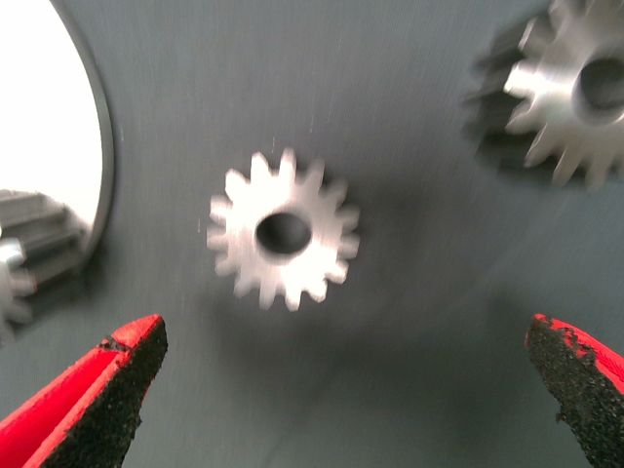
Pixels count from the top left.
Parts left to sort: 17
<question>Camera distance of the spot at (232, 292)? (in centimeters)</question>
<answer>12.4 cm.</answer>
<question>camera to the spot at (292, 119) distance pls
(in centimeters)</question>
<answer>11.4 cm.</answer>
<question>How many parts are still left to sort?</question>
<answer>17 parts</answer>
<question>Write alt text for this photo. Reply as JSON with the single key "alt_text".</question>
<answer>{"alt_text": "Close-up from a gripper camera of silver toothed gears on a dark grey surface, with red and black fingertips at the sides."}</answer>
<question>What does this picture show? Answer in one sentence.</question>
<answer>Metal gears lie on a dark grey surface, with a white rounded object at the left edge and red and black gripper fingertips at the lower left and right.</answer>
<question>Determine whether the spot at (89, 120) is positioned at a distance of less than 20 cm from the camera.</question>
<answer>Yes.</answer>
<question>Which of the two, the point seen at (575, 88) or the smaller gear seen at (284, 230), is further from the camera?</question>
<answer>The smaller gear.</answer>
